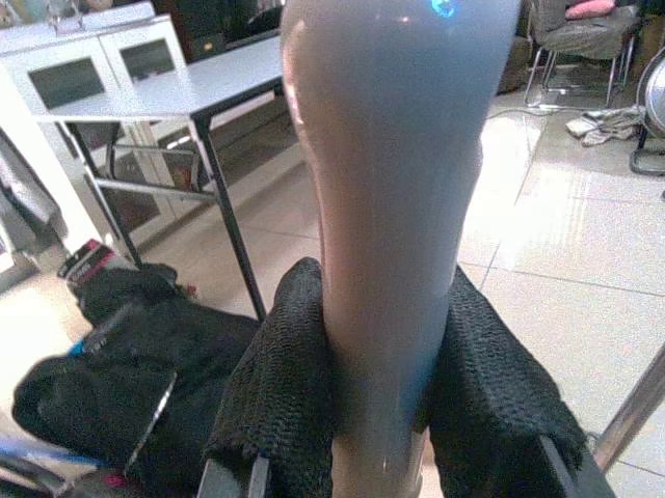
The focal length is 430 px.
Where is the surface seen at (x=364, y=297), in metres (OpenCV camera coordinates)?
(0.004, 0.007, 0.061)

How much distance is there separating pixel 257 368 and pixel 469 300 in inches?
1.60

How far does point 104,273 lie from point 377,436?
1139 millimetres

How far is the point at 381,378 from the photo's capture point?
0.065 metres

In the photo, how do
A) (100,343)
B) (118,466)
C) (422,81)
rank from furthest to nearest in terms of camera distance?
(100,343), (118,466), (422,81)

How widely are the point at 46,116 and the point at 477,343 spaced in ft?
4.399

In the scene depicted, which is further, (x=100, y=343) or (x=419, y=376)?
(x=100, y=343)

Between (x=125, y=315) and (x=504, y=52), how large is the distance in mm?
1041

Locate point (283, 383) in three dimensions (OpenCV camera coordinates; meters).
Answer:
(-0.008, 0.019, 0.060)

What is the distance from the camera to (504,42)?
0.067m

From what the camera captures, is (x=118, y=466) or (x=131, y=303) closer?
(x=118, y=466)

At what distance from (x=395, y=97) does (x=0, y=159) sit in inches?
72.16

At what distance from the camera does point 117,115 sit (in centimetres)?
93.1

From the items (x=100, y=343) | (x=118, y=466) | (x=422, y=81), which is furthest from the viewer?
(x=100, y=343)

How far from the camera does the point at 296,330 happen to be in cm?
6.9

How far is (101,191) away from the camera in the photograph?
125.1 cm

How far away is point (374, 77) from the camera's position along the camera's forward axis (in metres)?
0.061

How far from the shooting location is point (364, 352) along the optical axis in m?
0.064

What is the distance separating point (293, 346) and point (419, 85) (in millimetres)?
43

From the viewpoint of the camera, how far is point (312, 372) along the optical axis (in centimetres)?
6.4

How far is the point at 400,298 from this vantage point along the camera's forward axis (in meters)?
0.060

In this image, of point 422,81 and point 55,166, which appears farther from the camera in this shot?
point 55,166

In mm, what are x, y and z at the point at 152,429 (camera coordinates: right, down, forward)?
(-276, 268, 632)
